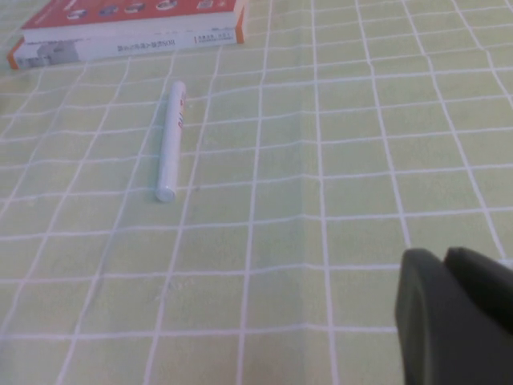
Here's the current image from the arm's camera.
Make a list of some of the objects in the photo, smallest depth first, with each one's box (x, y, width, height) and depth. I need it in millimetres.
white marker pen: [156, 81, 30, 121]; 350 mm
red and white book: [7, 10, 240, 59]; 519 mm
red and white book: [22, 0, 226, 43]; 522 mm

